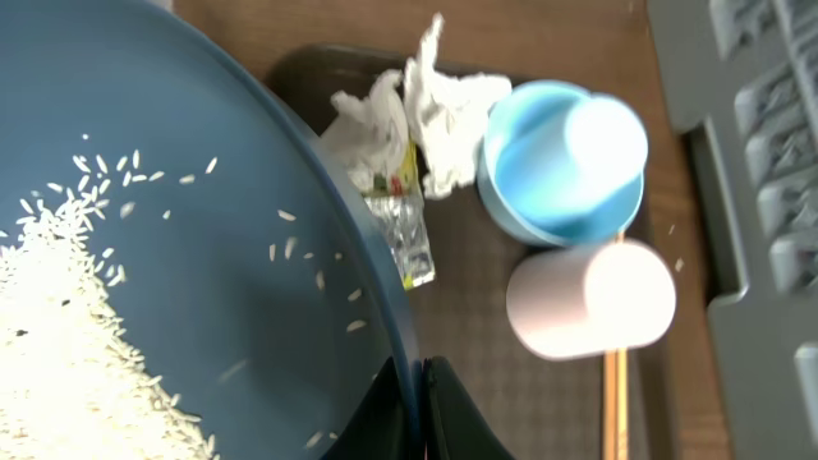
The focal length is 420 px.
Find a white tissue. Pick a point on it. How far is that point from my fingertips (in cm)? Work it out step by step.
Where the fingertips would meet: pixel (407, 377), depth ≈ 9.5 cm
White tissue: pixel (447, 101), depth ≈ 26.8 cm
Ahead = object depth - fingertip depth = 26.8 - 9.5 = 17.3 cm
Right of the fingertips ≈ 2.4 cm
Down from the fingertips ≈ -11.7 cm
Straight-line distance = √(ahead² + right² + down²) = √(17.3² + 2.4² + (-11.7)²) = 21.0 cm
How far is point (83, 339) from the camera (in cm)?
14.2
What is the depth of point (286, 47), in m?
0.315
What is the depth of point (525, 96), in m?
0.288
